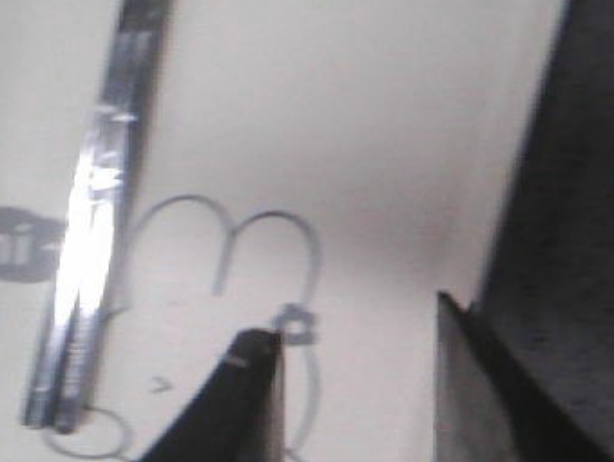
Of pixel 78,140 and pixel 448,368, nearest the camera position is pixel 448,368.
Measured from the camera, pixel 86,419 is 23.5 centimetres away.
The range from the camera to pixel 9,20 is 21.8 centimetres.
In the real scene, pixel 98,165 and pixel 268,254 are separated by 4.7 centimetres, point to point.
The real-world distance between pixel 9,20 and pixel 448,368 is approximately 15.0 centimetres.
In camera coordinates, pixel 98,165 has a depth of 22.3 centimetres.
Measured point to point, pixel 229,87 and pixel 78,140 are 3.9 centimetres apart.
